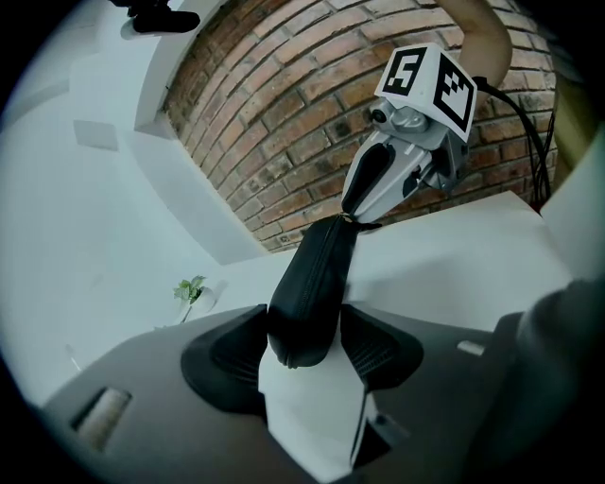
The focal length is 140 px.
The distance from the case located at (x=313, y=279) to the spot at (x=211, y=249) is 52.1 centimeters.
The camera is separated from the case located at (x=313, y=279) by 10.9 centimeters.
Comparing the spot at (x=387, y=299) and the spot at (x=207, y=146), the smaller distance from the camera belongs to the spot at (x=387, y=299).
Between the spot at (x=248, y=162) and the spot at (x=211, y=249), the one that comes first in depth is the spot at (x=248, y=162).
